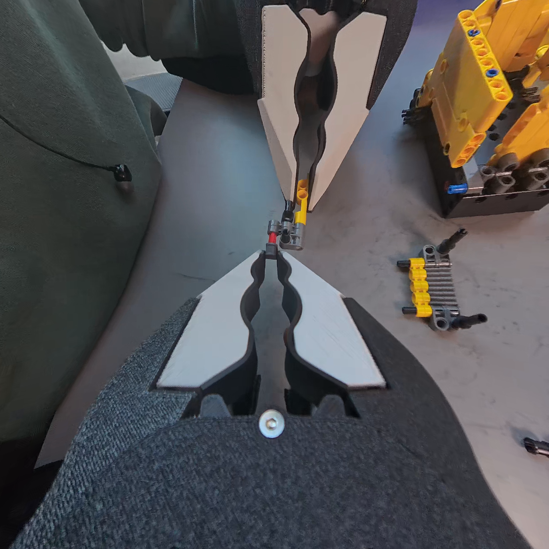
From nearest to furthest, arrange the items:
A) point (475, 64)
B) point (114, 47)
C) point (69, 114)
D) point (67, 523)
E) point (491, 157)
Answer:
1. point (67, 523)
2. point (475, 64)
3. point (491, 157)
4. point (69, 114)
5. point (114, 47)

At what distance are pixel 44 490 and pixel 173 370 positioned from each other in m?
0.174

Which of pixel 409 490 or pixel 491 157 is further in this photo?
pixel 491 157

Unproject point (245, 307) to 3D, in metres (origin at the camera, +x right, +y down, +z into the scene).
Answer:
(-0.012, 0.013, 0.093)

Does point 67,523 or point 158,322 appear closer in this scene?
point 67,523

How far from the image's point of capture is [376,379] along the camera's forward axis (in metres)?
0.065

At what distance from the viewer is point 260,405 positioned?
0.151 meters

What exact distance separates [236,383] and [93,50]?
27.7 centimetres

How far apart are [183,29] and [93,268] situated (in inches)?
10.19

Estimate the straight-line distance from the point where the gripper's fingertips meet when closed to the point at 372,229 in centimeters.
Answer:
8.0

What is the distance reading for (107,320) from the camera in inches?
7.48

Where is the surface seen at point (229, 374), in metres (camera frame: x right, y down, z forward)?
(-0.013, 0.029, 0.066)

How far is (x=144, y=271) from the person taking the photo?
203mm

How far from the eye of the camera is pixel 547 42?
0.571ft

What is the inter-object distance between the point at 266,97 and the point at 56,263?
17.7 cm

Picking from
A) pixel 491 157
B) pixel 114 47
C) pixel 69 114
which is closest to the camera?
pixel 491 157

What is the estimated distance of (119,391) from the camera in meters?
0.061

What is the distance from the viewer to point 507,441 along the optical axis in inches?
4.81

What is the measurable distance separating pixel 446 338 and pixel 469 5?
0.327 metres

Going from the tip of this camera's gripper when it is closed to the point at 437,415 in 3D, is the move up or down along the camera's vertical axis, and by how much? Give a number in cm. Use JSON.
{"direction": "down", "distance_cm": 4.9}

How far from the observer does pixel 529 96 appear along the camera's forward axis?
167 millimetres

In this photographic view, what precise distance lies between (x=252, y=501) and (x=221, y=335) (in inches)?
1.74

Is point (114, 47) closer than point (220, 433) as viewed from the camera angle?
No

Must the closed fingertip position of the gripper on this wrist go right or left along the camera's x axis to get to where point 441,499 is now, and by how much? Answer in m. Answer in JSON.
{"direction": "right", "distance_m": 0.030}

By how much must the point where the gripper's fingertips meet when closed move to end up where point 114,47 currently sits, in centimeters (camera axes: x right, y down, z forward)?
(-18.9, -25.3, 11.9)

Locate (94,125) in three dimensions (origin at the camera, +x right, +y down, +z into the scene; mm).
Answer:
(-135, -112, 174)

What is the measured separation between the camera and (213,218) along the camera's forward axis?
8.14 inches
